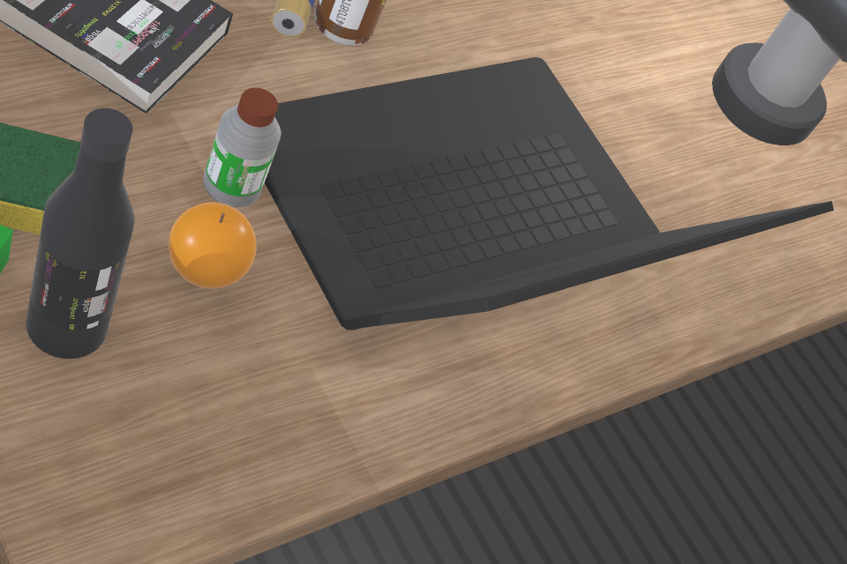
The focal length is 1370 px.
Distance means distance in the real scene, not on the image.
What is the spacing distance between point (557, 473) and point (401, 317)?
3.286 ft

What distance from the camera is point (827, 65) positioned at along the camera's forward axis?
4.455ft

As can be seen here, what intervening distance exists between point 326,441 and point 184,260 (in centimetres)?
17.6

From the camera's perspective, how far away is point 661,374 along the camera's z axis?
1.189m

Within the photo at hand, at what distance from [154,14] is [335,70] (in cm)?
17.5

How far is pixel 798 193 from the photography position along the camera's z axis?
1.385 meters

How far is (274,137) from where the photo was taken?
109.8cm

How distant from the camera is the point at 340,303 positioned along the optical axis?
1.108m

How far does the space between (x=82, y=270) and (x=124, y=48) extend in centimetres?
31.5

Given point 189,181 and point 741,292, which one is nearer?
point 189,181

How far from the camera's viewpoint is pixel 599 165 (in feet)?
4.260

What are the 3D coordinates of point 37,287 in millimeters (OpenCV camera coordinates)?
(-273, 4, 965)

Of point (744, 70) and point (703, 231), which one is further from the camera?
point (744, 70)

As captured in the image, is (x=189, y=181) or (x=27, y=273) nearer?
(x=27, y=273)

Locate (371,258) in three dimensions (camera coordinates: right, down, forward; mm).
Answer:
(-43, -20, 1144)

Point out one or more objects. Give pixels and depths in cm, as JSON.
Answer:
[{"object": "bottle", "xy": [83, 243], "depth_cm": 90.5}]

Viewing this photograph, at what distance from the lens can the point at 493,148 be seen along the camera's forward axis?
1.265 m

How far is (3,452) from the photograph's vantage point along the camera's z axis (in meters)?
0.957
